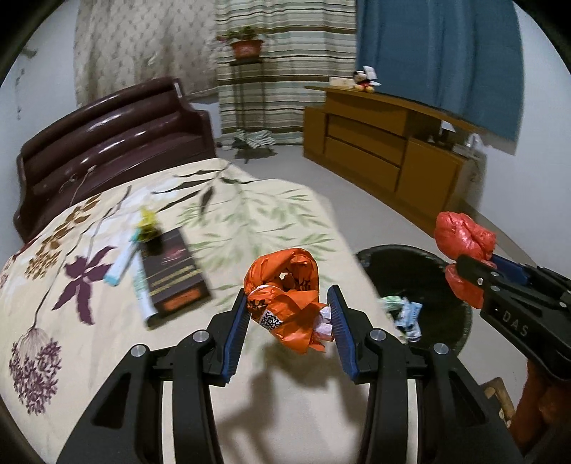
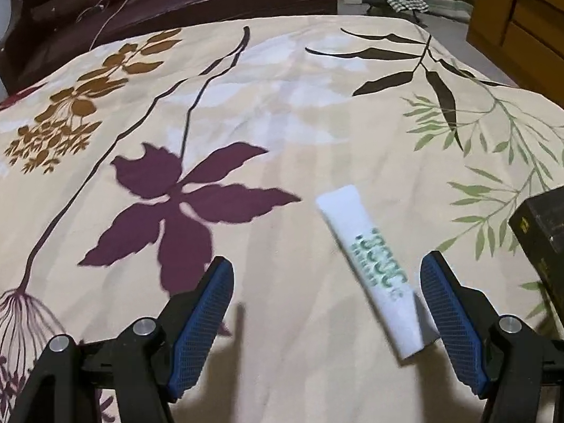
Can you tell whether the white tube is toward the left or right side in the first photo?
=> Left
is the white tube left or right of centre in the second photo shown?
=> Right
